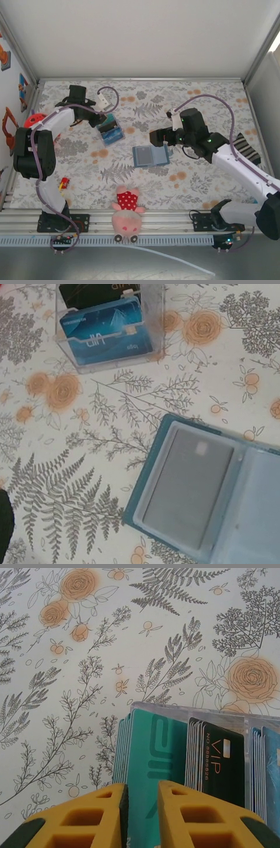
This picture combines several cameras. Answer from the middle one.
What's the along-axis gap between the gripper tips and the blue card at (106, 332), in cm?
Answer: Still 26.0 cm.
Is the blue card at (106, 332) positioned to the left or right of the gripper in this frame?
Answer: Left for the blue card at (106, 332).
